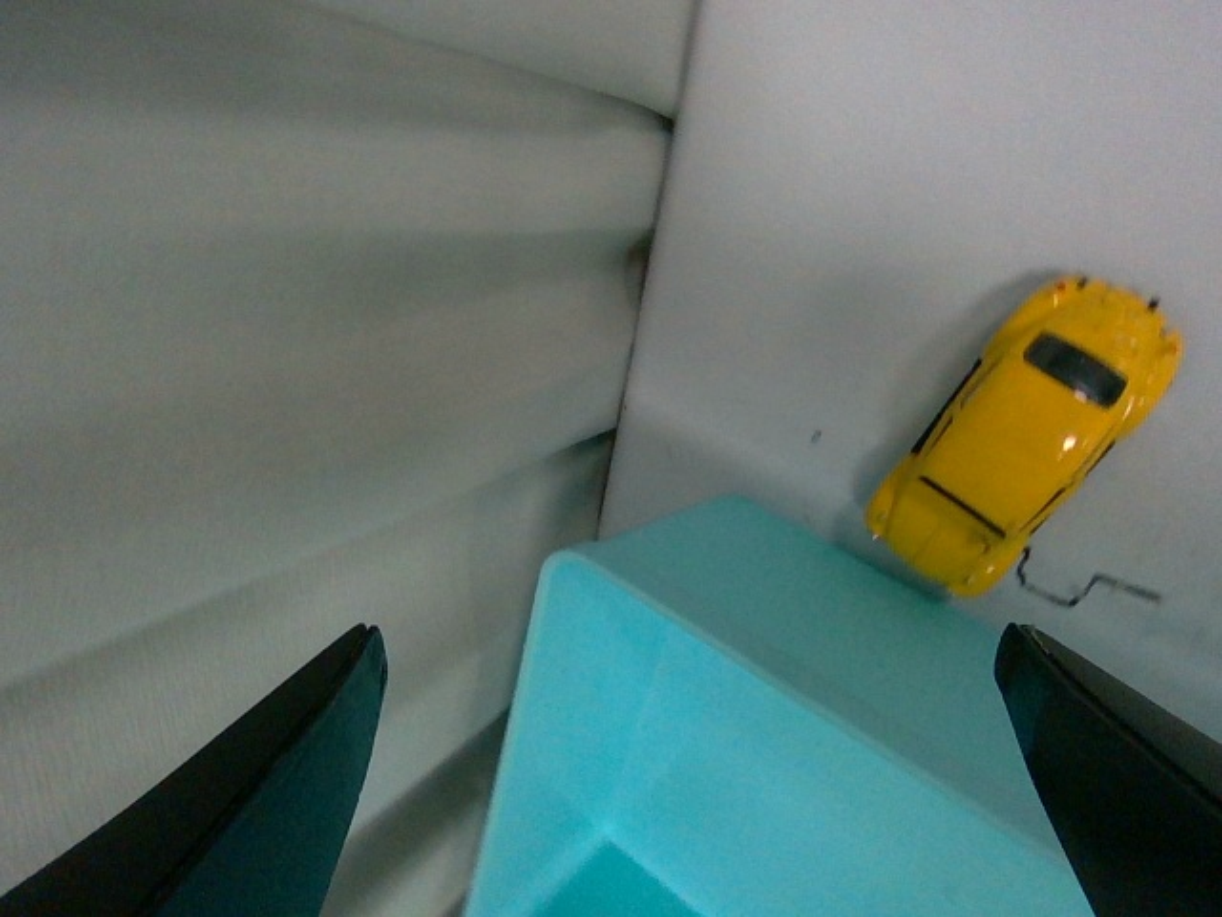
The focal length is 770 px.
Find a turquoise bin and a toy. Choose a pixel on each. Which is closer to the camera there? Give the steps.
Turquoise bin: at (745, 791), depth ≈ 34.2 cm
Toy: at (1079, 363), depth ≈ 20.1 cm
Compare the depths: 20.1 < 34.2
Answer: toy
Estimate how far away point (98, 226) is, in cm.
13.4
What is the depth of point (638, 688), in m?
0.348
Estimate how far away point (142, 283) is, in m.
0.143
